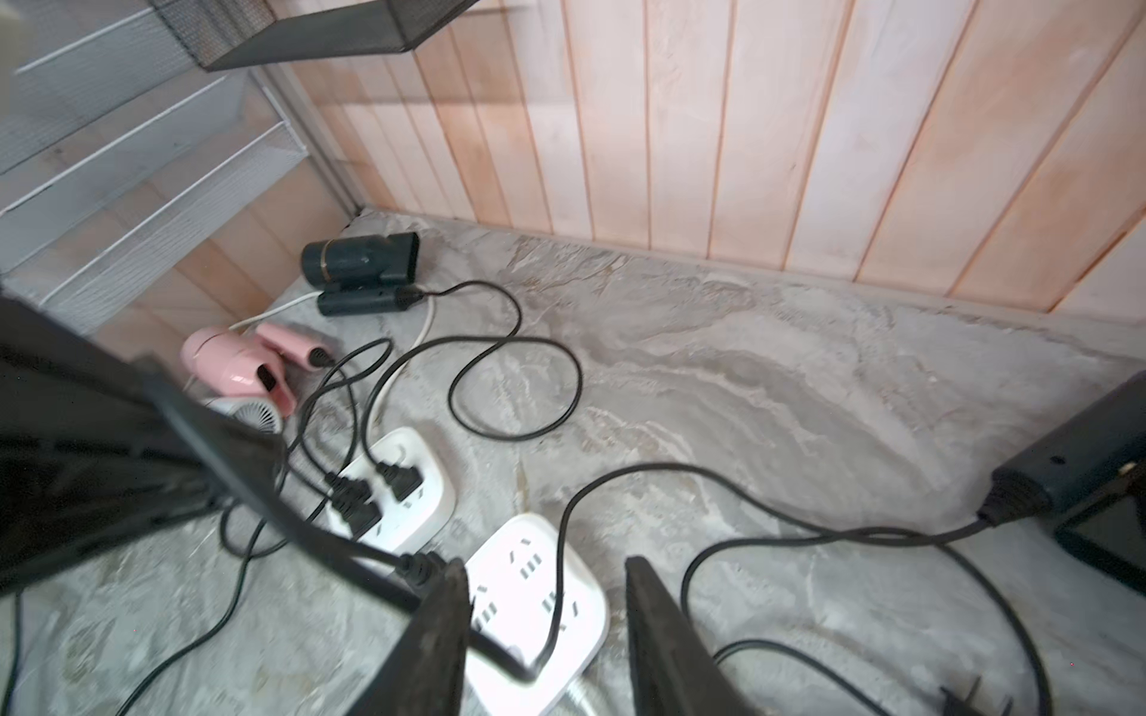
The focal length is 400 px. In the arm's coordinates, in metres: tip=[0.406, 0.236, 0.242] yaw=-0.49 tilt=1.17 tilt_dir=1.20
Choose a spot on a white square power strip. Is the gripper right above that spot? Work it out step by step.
White square power strip: pixel (511, 573)
Where the gripper would land: (641, 661)
Error right in the image: about -0.084 m
Error up in the image: about 0.047 m
Image right, in the arm's axes = (cos(yaw), sin(yaw)) = (cos(-0.49), sin(-0.49)) = (0.882, -0.471)
Image up, in the arm's axes = (-sin(yaw), cos(yaw)) = (0.471, 0.882)
Move = error right * image right + error up * image up = -0.084 * (0.882, -0.471) + 0.047 * (0.471, 0.882) = (-0.052, 0.081) m
Goal = tip + move = (0.406, 0.236) + (-0.052, 0.081) = (0.354, 0.317) m
Distance to move = sqrt((-0.052)^2 + 0.081^2) = 0.096 m
Lined up (within 0.02 m)? 0.096 >= 0.02, so no
